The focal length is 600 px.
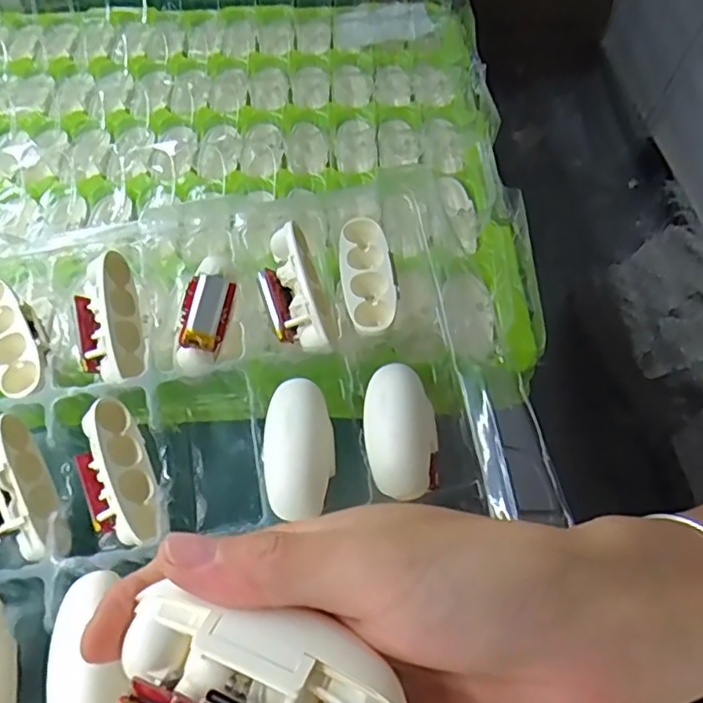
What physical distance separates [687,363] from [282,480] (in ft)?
3.039

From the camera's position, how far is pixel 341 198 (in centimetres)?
39.8

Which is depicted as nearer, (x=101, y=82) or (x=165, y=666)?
(x=165, y=666)

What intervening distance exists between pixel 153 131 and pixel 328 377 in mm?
257

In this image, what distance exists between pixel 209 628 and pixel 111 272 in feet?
0.653

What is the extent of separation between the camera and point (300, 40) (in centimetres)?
50.1

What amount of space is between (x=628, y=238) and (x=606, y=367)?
28.4 centimetres

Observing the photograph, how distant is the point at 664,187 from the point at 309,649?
1118 mm

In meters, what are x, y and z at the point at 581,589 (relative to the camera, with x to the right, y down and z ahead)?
(0.053, 0.055, 0.139)

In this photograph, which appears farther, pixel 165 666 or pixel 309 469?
pixel 309 469

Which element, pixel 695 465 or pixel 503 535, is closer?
pixel 503 535

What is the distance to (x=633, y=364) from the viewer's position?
3.362 feet

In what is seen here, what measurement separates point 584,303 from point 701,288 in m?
0.191

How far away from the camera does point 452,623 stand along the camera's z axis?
130mm

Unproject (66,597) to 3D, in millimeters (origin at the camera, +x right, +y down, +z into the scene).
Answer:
(-108, 93, 230)

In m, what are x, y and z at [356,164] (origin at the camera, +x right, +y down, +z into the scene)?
(0.003, -0.132, 0.428)

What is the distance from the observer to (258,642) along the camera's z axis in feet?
0.422

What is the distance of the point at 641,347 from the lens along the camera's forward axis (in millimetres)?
1025

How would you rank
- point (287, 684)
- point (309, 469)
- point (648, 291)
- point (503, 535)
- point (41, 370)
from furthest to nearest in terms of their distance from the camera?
point (648, 291)
point (41, 370)
point (309, 469)
point (503, 535)
point (287, 684)

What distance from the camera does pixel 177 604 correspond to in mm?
137

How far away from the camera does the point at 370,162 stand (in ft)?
1.355

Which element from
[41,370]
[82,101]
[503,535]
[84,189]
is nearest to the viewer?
[503,535]

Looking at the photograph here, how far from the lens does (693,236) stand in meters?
1.058
